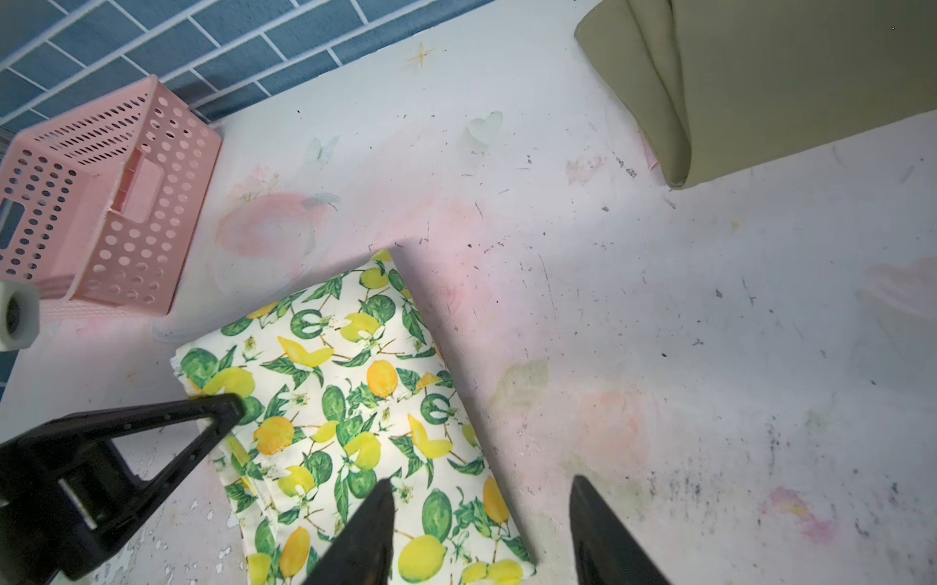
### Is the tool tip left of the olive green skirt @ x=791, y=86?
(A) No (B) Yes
(B) Yes

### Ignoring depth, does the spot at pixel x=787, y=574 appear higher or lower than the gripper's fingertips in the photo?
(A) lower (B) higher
(A) lower

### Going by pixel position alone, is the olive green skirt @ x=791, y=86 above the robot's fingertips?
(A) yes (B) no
(A) yes

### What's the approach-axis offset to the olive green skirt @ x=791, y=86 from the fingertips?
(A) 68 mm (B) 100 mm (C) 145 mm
(C) 145 mm

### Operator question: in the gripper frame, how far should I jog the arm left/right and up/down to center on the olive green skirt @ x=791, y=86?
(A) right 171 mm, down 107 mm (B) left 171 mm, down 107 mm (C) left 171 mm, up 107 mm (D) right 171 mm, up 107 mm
(D) right 171 mm, up 107 mm

